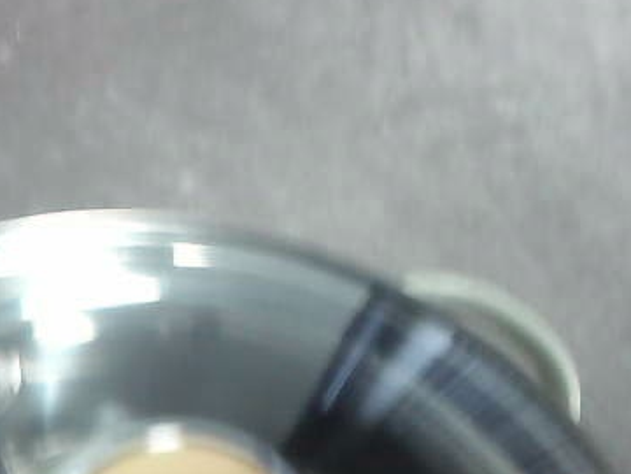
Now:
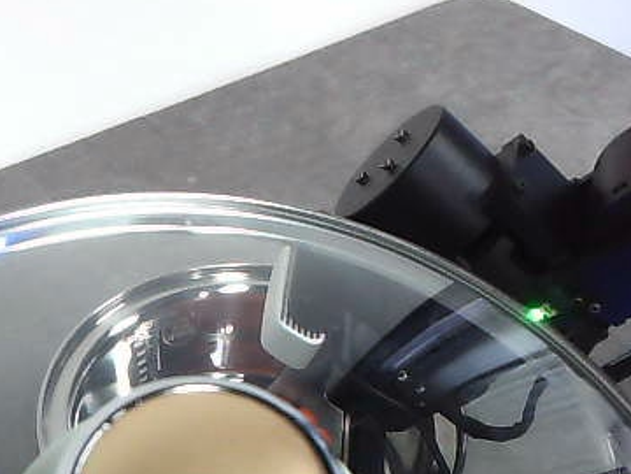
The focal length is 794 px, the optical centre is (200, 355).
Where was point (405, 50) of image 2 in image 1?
out of view
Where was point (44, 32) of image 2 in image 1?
out of view
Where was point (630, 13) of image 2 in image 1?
out of view
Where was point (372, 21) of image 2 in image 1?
out of view
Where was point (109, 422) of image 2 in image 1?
moved
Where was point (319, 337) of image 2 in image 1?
out of view
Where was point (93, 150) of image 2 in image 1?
out of view
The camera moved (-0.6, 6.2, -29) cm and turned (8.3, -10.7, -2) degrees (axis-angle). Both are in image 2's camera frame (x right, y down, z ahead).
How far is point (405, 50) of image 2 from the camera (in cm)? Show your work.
Same point in image 1: out of view, so can't triangulate
Depth ~ 100.8 cm
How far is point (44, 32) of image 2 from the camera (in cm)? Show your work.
Same point in image 1: out of view, so can't triangulate
Depth ~ 78.5 cm
